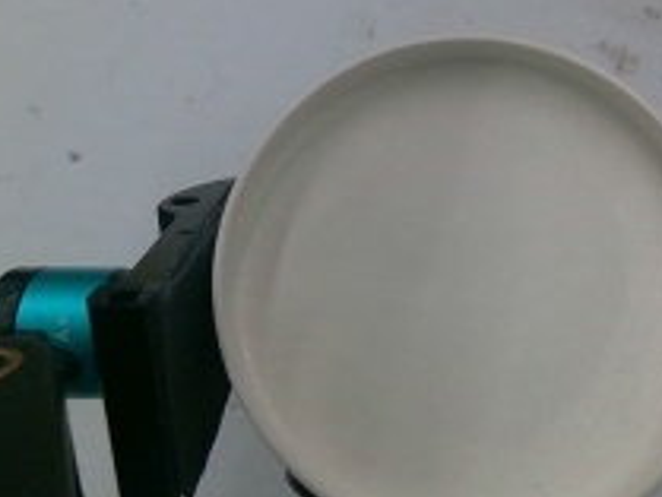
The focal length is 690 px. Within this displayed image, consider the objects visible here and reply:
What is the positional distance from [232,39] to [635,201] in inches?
11.32

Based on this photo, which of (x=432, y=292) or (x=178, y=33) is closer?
(x=432, y=292)

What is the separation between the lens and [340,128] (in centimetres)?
8.0

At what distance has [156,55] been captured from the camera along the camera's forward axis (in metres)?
0.34

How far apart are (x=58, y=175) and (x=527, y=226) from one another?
28.9cm

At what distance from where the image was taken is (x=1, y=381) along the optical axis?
0.225 feet

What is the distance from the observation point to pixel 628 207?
0.249ft

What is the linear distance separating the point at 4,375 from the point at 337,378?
0.03 m

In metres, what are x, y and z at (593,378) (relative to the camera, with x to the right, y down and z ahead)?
(0.029, 0.014, 0.074)

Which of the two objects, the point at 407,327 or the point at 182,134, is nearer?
the point at 407,327

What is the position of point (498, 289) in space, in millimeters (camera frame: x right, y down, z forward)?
(19, 5, 77)

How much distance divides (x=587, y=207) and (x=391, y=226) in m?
0.02

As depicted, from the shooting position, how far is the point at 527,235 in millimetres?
77

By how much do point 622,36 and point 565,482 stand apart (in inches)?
11.69

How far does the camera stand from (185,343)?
0.265 feet

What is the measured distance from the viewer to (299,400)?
7.8 centimetres

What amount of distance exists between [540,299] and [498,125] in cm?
2.1

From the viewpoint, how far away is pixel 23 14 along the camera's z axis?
34.8cm

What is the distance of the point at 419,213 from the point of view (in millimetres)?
79

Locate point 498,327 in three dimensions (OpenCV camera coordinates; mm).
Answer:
(19, 9, 77)

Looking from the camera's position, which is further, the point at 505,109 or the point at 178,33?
the point at 178,33
